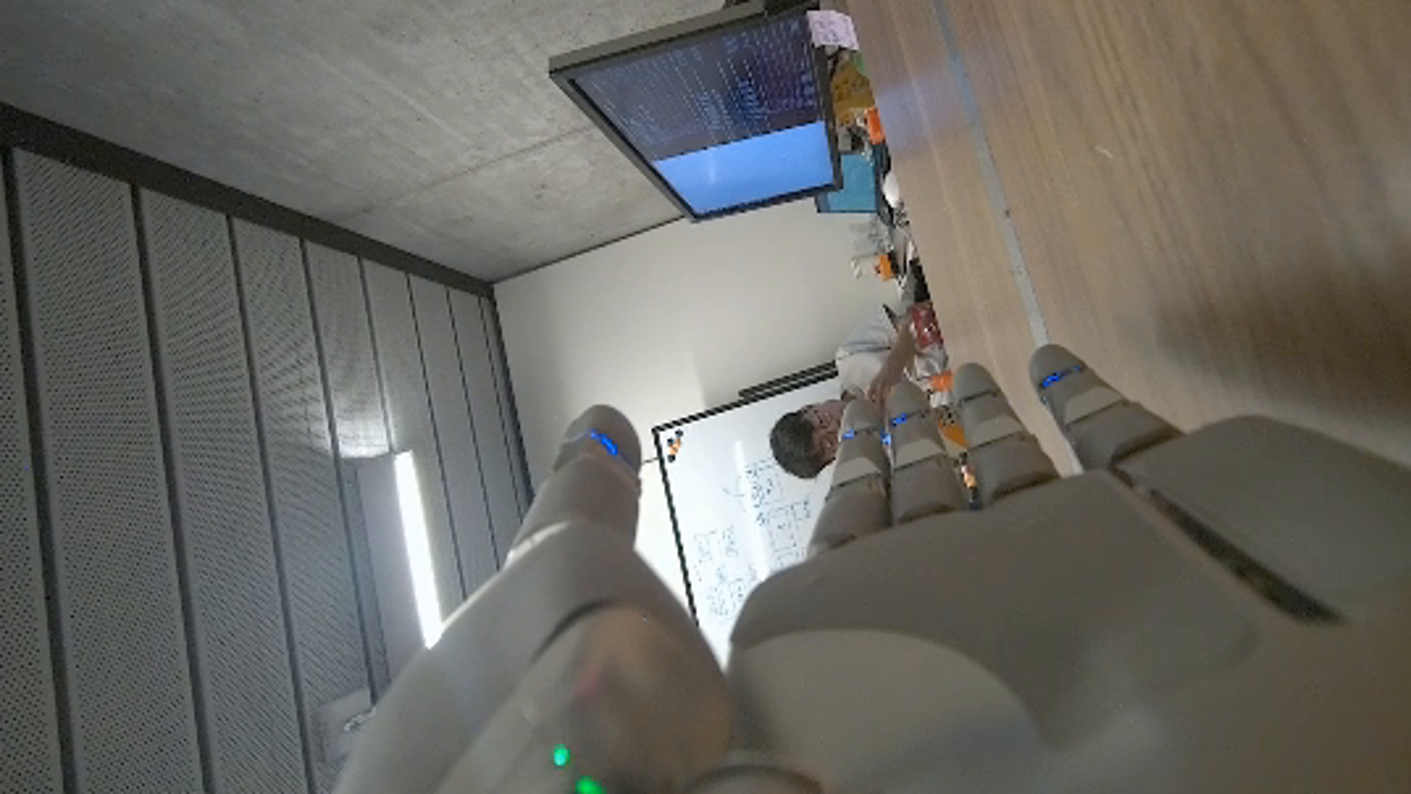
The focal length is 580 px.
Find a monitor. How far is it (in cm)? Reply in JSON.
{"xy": [702, 93], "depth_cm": 89.9}
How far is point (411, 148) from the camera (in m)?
1.60
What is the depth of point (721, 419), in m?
2.13
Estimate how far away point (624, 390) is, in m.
2.39
